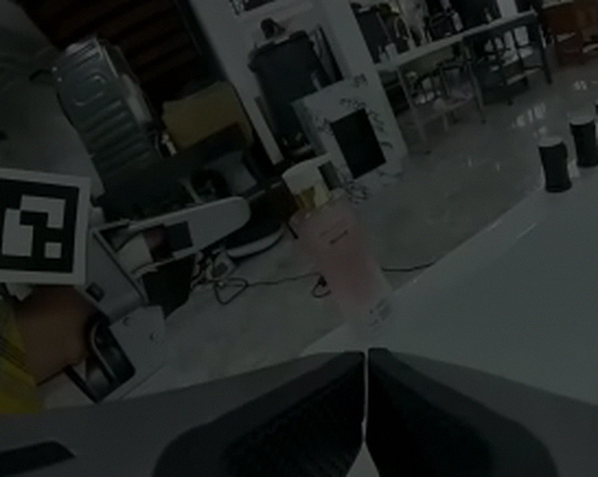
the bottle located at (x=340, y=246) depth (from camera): 36.0 cm
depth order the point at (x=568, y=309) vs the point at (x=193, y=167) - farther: The point at (x=193, y=167)
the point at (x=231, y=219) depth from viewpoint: 26.6 cm
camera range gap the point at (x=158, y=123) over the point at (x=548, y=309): 221.2 cm
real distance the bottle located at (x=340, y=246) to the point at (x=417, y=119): 228.8 cm
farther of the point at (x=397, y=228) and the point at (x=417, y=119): The point at (x=417, y=119)
